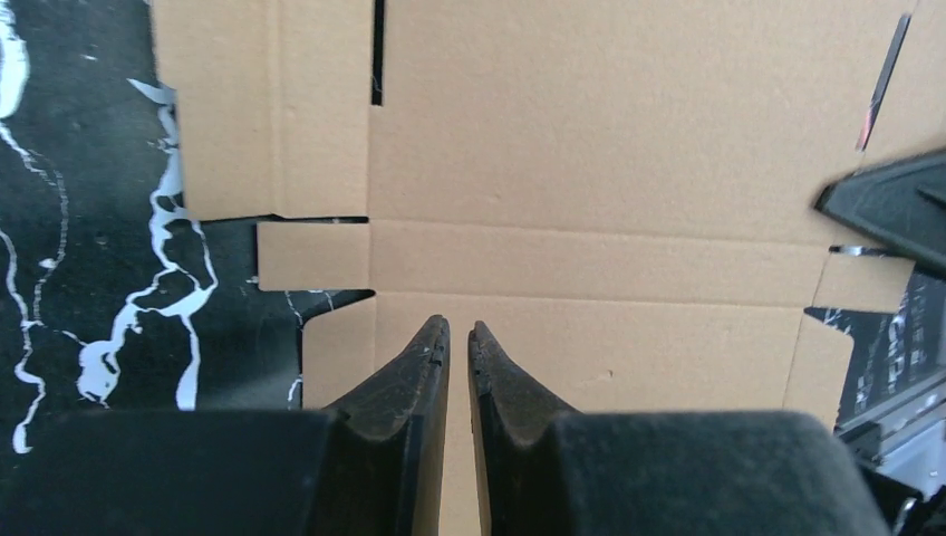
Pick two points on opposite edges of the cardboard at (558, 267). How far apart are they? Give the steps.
Physical size ≈ 27.4 cm
Edges: (260, 267), (910, 267)
Apparent size = 910 - 260 = 650 px
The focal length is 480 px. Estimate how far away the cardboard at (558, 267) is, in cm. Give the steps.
Depth = focal length · physical size / apparent size = 480 · 27.4 / 650 = 20.2 cm
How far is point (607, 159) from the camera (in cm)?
18.4
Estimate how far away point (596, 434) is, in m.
0.03
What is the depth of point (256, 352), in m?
0.18
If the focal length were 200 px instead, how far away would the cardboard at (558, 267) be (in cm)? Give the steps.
Depth = focal length · physical size / apparent size = 200 · 27.4 / 650 = 8.4 cm
